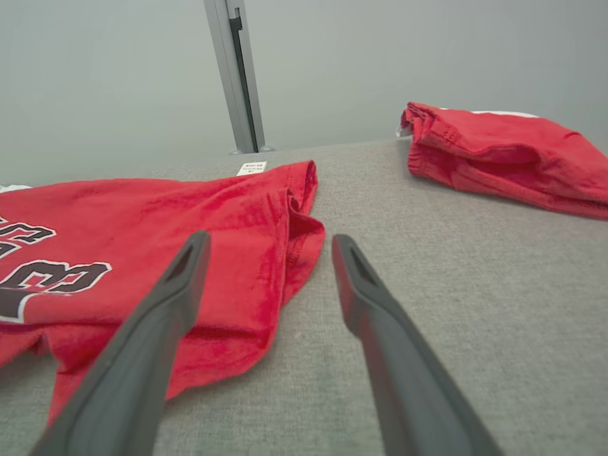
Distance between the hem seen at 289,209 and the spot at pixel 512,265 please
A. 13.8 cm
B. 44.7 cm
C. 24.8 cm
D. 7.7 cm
A. 13.8 cm
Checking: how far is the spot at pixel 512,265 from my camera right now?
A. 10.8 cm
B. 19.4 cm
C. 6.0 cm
B. 19.4 cm
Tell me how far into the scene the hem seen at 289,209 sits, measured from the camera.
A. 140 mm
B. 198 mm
B. 198 mm
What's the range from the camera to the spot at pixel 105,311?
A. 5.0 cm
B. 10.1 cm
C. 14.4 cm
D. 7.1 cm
C. 14.4 cm
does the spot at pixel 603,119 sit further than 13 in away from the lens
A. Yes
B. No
A. Yes
